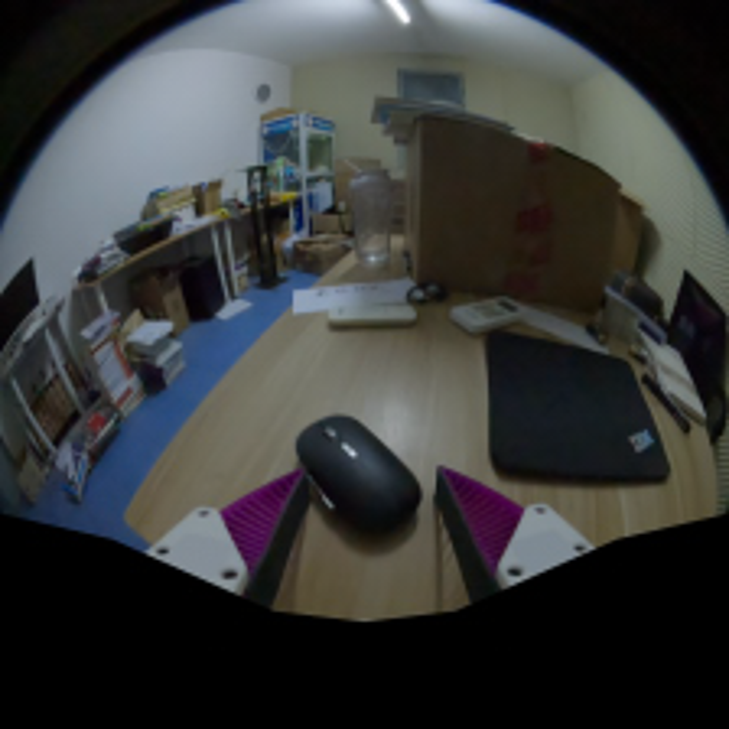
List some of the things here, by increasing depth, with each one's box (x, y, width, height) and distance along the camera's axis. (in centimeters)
black computer mouse: [296, 417, 124, 113], 17.8 cm
black laptop: [485, 332, 185, 150], 23.5 cm
large cardboard box: [407, 117, 211, 195], 37.6 cm
white rectangular device: [449, 296, 75, 39], 37.7 cm
white paper sheet: [517, 303, 92, 52], 37.9 cm
white rectangular device: [329, 303, 88, 26], 38.0 cm
white paper sheet: [293, 277, 120, 39], 47.5 cm
clear plastic bottle: [351, 169, 43, 98], 48.7 cm
large cardboard box: [130, 270, 59, 65], 154.3 cm
large cardboard box: [192, 179, 29, 36], 178.2 cm
metal shelving unit: [260, 111, 75, 123], 251.1 cm
large cardboard box: [293, 234, 58, 43], 251.9 cm
large cardboard box: [335, 156, 46, 56], 270.3 cm
large cardboard box: [309, 215, 46, 19], 286.2 cm

